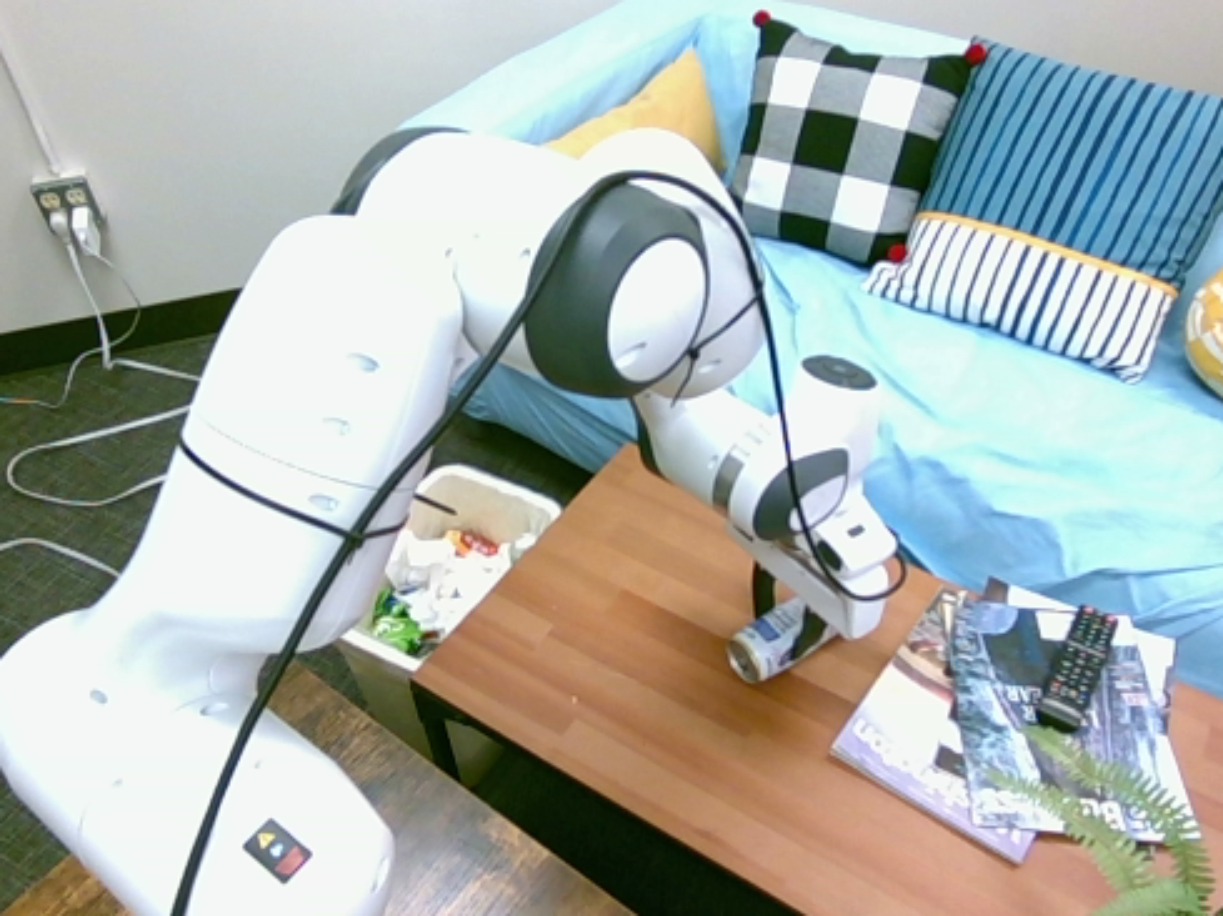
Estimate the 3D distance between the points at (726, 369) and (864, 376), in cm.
25.5
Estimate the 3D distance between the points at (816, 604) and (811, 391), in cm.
23.7
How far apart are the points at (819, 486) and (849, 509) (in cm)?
11.4
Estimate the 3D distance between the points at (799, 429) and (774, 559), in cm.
22.0
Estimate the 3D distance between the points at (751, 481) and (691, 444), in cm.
6.7
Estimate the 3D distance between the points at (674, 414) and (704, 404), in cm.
3.2
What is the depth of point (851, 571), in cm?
90.2
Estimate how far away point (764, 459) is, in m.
0.820
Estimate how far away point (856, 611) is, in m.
0.926
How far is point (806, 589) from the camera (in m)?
0.986
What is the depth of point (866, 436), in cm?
87.3
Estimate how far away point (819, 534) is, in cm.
91.6
